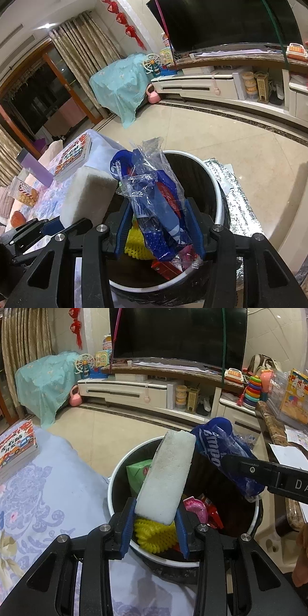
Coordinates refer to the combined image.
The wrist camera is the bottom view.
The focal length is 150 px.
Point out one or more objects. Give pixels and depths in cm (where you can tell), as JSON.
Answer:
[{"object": "round trash bin", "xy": [113, 488], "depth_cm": 18.1}, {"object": "wrapper", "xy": [217, 447], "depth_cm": 13.3}, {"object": "white foam block", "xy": [167, 479], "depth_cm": 9.6}, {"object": "marble counter", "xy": [276, 431], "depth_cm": 37.1}, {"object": "green carton", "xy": [139, 474], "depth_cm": 21.4}, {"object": "yellow foam net", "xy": [153, 533]}]

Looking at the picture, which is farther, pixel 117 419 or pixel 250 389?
pixel 117 419

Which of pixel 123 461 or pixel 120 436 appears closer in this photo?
pixel 123 461

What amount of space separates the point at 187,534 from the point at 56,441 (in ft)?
1.138

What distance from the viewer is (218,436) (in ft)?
0.419

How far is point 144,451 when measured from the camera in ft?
0.780

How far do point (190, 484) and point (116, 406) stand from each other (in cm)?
137.6

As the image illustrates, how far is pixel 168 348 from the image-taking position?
936 mm

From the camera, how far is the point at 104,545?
0.204 ft

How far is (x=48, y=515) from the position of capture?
0.164 m

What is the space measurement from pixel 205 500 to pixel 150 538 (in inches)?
5.37

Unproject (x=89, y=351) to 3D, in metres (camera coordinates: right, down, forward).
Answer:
(-0.818, -1.414, 1.324)

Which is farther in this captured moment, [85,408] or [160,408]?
[85,408]

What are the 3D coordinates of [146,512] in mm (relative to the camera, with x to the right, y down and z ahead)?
(-5, 32, 88)

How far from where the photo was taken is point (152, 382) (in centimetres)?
110.1

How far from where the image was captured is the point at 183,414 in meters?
1.116

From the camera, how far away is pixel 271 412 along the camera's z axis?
48.3cm

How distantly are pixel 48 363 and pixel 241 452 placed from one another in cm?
223.7
